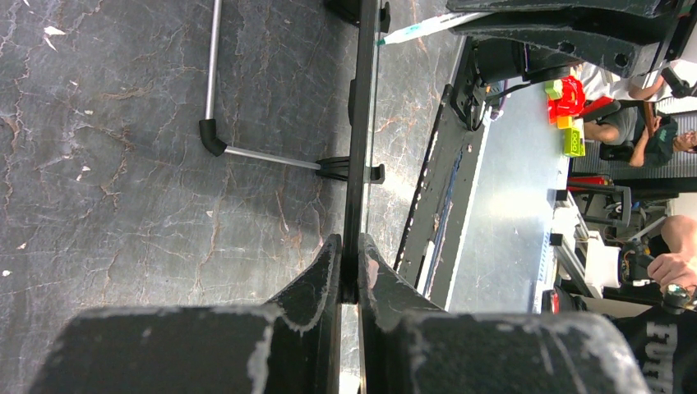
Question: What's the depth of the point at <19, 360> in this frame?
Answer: 17.4 cm

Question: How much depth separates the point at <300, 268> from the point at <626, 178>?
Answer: 373.4 cm

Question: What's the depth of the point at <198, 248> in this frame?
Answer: 23.8 cm

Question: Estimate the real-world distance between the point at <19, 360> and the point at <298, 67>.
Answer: 25.7 cm

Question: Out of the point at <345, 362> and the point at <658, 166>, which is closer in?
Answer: The point at <345, 362>

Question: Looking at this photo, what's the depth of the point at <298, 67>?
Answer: 30.0 cm

